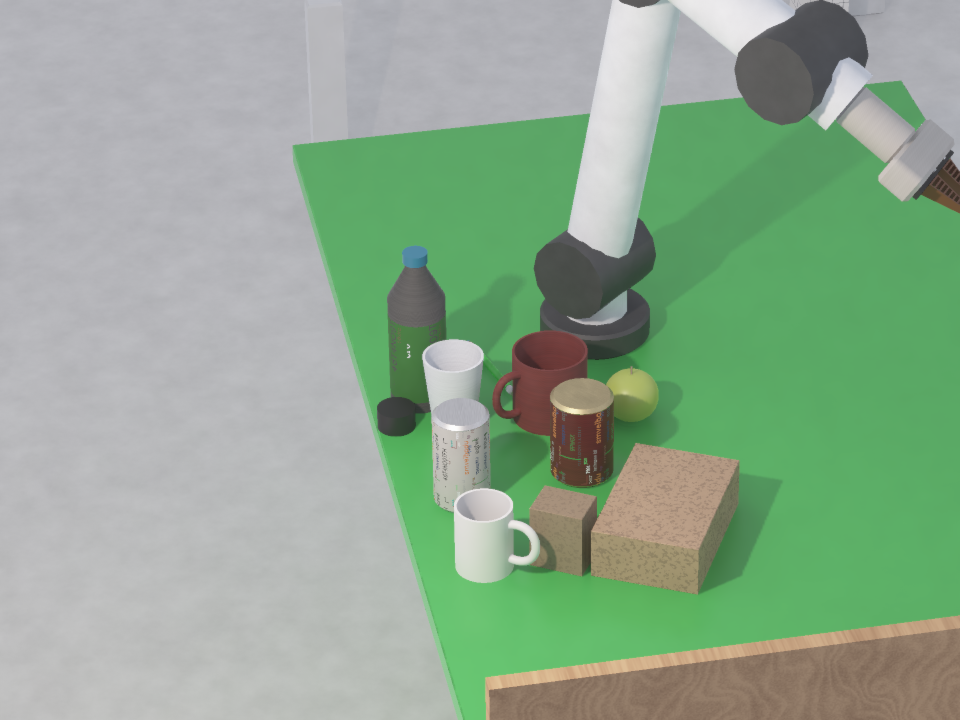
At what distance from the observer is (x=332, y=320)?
5.594 meters

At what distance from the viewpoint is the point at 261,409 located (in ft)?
17.635

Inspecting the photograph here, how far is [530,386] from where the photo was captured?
405.3cm

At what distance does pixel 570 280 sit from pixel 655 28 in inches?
14.79

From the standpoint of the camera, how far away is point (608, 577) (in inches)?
151.13

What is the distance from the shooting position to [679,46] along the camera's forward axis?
20.947 feet

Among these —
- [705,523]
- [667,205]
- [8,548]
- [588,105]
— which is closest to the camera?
[705,523]

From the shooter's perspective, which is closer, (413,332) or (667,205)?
(413,332)

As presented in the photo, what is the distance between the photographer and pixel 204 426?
533.7 cm

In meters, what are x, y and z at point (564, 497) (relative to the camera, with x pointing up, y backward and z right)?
(-0.154, -3.838, 0.095)

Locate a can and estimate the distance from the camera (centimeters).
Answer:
[460,450], 389.8 centimeters

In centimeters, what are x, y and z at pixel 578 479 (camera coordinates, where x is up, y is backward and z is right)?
(-13.9, -398.0, 11.5)

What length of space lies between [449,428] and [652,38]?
0.514 meters

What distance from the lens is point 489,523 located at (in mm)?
3794

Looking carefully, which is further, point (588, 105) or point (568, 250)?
point (588, 105)

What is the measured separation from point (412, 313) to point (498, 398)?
14.3 centimetres

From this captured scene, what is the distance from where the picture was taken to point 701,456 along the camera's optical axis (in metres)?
3.931

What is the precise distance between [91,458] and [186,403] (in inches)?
7.97
